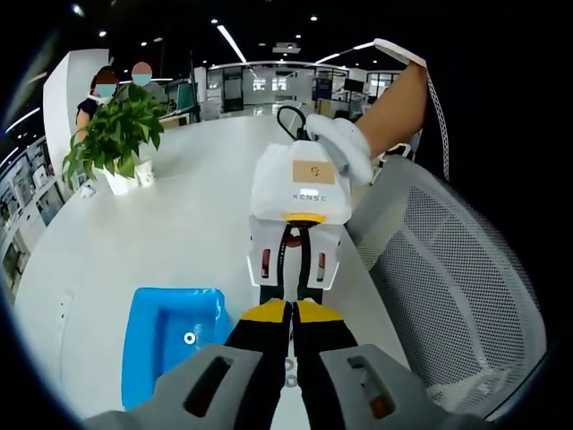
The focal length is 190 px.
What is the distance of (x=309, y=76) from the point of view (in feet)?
14.84

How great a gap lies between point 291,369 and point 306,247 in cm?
13.9

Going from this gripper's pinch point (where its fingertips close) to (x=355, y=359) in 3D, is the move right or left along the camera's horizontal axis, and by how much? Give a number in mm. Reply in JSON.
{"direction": "right", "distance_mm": 19}

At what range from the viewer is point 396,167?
26.6 centimetres

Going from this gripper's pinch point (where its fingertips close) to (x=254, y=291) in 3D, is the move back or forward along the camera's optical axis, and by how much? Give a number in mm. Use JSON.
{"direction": "forward", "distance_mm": 120}

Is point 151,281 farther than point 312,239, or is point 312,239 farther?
point 151,281

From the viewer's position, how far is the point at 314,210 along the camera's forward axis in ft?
0.36

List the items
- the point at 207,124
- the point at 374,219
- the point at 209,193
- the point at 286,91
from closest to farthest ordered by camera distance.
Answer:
the point at 374,219
the point at 209,193
the point at 207,124
the point at 286,91

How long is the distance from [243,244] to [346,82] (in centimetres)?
504.4

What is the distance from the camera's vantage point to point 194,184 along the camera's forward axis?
1.510 ft

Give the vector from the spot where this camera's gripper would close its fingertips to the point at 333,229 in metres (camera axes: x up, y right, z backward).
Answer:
(0.045, 0.036, -0.051)

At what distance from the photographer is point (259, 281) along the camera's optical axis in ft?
0.54

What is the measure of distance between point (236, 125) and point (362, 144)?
1.18m

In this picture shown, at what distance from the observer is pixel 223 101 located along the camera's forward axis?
15.209 feet

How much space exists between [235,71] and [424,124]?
600.3 centimetres

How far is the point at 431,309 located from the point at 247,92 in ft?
19.59

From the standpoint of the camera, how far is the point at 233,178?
0.49 metres

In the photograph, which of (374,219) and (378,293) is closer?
(378,293)

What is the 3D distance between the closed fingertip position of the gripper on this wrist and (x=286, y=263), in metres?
0.16

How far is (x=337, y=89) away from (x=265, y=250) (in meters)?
6.09

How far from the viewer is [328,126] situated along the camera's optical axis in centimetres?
11.5

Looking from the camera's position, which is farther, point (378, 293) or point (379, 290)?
point (379, 290)

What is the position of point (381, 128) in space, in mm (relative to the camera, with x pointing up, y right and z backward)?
(126, 134, -230)

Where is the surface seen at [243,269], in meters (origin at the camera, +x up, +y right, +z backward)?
(-0.079, -0.067, -0.264)

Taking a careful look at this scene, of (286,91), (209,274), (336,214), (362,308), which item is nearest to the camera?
(336,214)

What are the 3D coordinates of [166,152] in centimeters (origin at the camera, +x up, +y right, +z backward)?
(29.6, -58.5, -72.1)

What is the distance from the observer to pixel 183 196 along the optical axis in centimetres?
41.6
